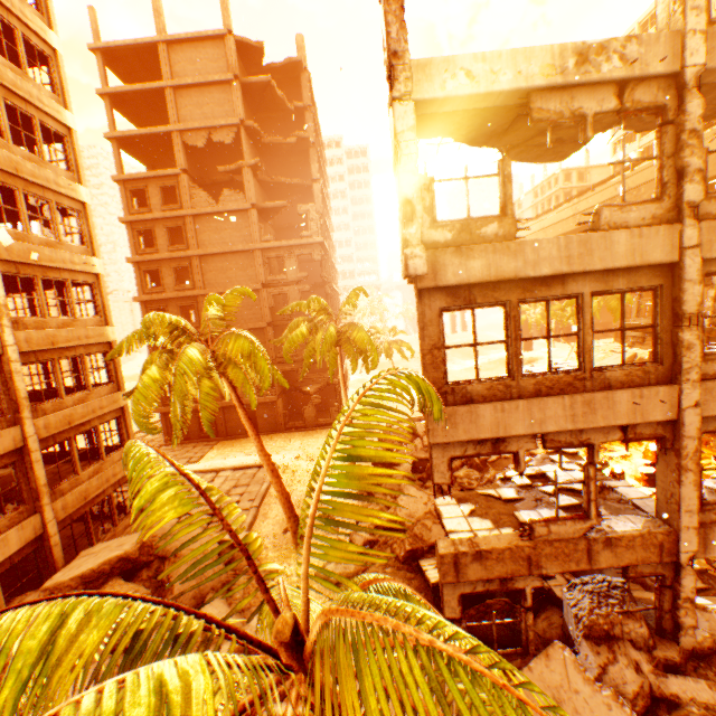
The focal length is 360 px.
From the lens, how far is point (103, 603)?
7.75 feet

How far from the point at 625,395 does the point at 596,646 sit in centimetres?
539

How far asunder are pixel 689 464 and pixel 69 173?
73.1 ft

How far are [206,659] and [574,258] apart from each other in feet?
24.6

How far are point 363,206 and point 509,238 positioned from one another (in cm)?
7273

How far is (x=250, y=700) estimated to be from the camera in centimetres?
254

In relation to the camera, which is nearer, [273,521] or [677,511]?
[677,511]

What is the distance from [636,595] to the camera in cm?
902

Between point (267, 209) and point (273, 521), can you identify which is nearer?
point (273, 521)

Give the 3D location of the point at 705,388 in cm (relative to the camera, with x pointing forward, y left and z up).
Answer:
(689, -669, -59)

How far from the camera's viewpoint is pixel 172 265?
28.9m

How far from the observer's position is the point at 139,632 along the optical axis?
2.88 meters

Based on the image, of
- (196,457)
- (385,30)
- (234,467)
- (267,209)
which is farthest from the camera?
(267,209)

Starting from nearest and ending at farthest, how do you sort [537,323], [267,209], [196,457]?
[196,457] → [267,209] → [537,323]

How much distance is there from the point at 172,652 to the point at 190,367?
1132 centimetres

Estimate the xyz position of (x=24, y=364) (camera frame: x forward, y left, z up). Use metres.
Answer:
(12.03, 11.22, -0.21)

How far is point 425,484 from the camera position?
15.3 meters

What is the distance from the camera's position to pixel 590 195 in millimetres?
36219

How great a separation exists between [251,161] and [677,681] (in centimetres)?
3317

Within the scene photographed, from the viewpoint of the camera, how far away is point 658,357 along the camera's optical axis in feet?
23.0

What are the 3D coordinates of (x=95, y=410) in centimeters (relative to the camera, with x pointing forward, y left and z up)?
(1477, 1082, -215)

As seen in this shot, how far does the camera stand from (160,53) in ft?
88.0

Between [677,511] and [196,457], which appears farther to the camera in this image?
[196,457]
